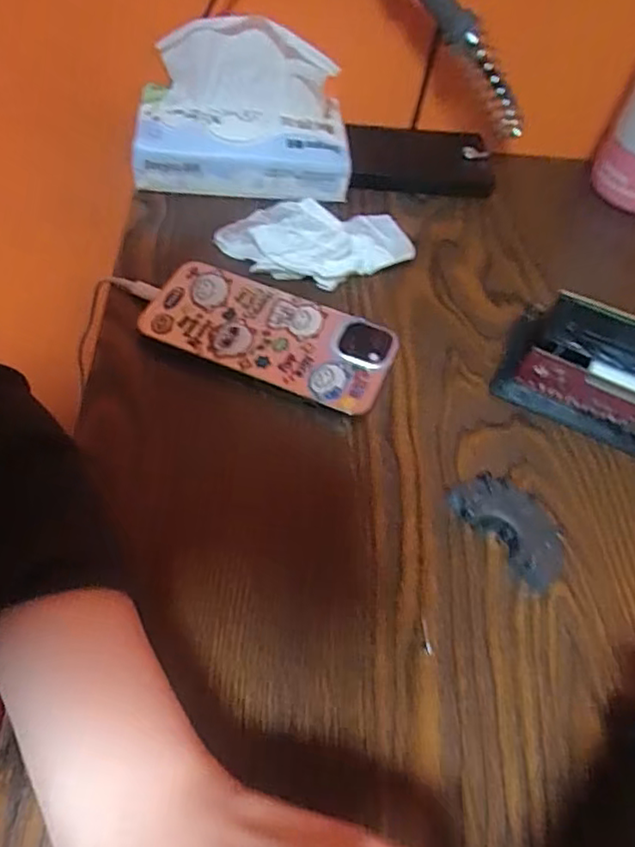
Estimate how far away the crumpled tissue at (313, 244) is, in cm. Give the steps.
Edge pixels: (227, 224), (407, 261)
Physical size ~ 11.9 cm
Size in pixels = sqrt((407 - 227)**2 + (261 - 224)**2) = 184 px
Focal length ~ 610 px
Distance from the camera = focal length * physical size / size in pixels = 610 * 11.9 / 184 = 39.5 cm
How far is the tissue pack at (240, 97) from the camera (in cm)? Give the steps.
Edge pixels: (131, 149), (349, 149)
Physical size ~ 15.8 cm
Size in pixels = 349 - 131 = 218 px
Distance from the camera = focal length * physical size / size in pixels = 610 * 15.8 / 218 = 44.2 cm
